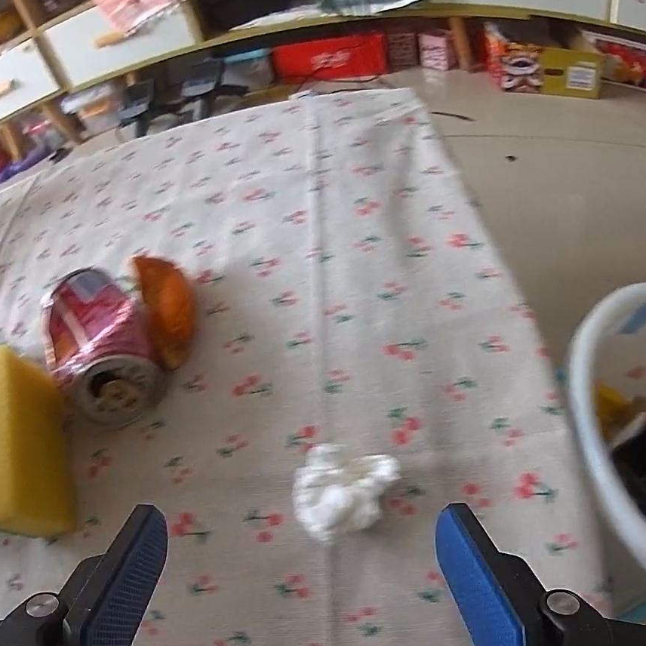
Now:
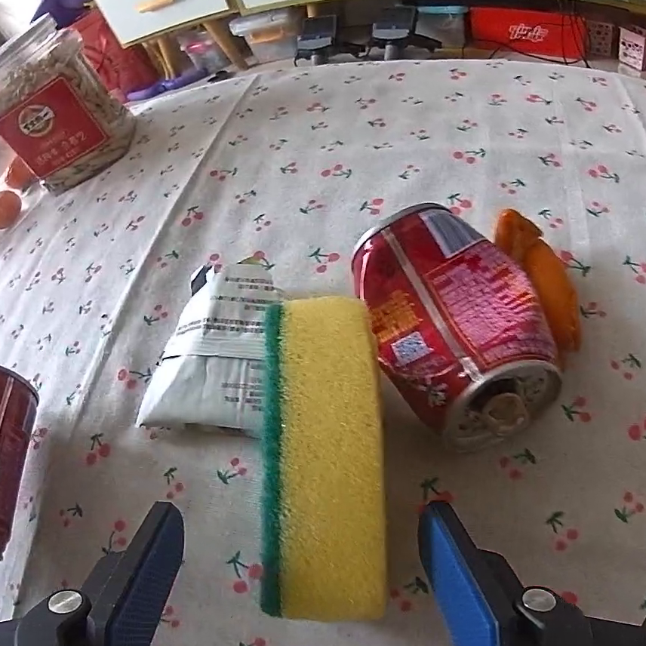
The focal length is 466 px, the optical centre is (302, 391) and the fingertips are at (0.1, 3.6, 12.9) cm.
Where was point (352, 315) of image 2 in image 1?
[2, 355]
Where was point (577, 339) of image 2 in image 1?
[193, 334]
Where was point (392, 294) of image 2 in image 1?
[61, 335]
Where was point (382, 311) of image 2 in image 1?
[58, 347]
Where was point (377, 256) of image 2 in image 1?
[54, 312]
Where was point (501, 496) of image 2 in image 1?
[140, 453]
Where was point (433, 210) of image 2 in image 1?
[82, 273]
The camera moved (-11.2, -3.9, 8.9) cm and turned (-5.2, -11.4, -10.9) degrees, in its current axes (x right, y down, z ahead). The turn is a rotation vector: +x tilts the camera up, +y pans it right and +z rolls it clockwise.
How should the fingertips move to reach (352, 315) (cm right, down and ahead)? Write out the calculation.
Match in image 1: (2, 355)
Lens distortion: too large to triangulate
Depth by eye ≈ 12.4 cm
Right of the camera = (x − centre x) × depth ÷ focal length = (352 − 302) × 12.4 ÷ 466 = 1.3 cm
Down from the camera = (y − centre y) × depth ÷ focal length = (315 − 391) × 12.4 ÷ 466 = -2.0 cm
From the fingertips = (right, down, depth) − fingertips = (1.3, -2.0, 12.4) − (0.1, 3.6, 12.9) = (1.2, -5.6, -0.5) cm
Between the fingers? no
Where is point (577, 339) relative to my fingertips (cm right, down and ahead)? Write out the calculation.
Match in image 1: (193, 334)
Lens distortion: too large to triangulate
Depth by eye ≈ 15.8 cm
Right of the camera ≈ 10.7 cm
Down from the camera ≈ -2.0 cm
From the fingertips = (right, down, depth) − fingertips = (10.7, -2.0, 15.8) − (0.1, 3.6, 12.9) = (10.6, -5.6, 2.9) cm
Between the fingers? no
